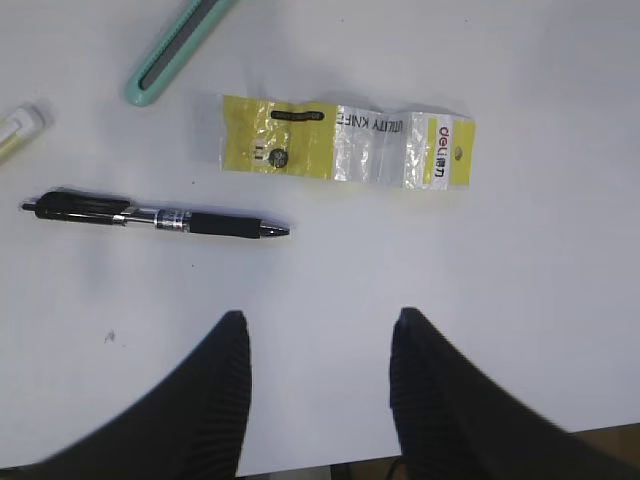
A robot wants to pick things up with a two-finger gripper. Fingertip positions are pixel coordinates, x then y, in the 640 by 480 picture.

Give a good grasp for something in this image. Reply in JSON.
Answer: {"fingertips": [[233, 196], [248, 69]]}

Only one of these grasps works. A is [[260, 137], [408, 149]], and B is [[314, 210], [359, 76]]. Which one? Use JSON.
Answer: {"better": "B", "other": "slips"}

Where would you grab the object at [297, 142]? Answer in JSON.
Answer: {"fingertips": [[325, 202], [340, 80]]}

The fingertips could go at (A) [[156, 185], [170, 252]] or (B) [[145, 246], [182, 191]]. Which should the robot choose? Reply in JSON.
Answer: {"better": "A", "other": "slips"}

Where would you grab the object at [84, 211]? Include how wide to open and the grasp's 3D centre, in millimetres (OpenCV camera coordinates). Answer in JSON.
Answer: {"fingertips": [[157, 248], [160, 186]], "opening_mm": 35, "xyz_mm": [-91, -2, 274]}

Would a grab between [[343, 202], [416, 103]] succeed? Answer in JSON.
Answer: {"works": false, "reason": "slips"}

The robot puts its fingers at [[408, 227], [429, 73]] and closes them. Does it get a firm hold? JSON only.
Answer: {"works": true}

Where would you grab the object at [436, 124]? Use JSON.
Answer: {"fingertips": [[401, 207], [451, 95]]}

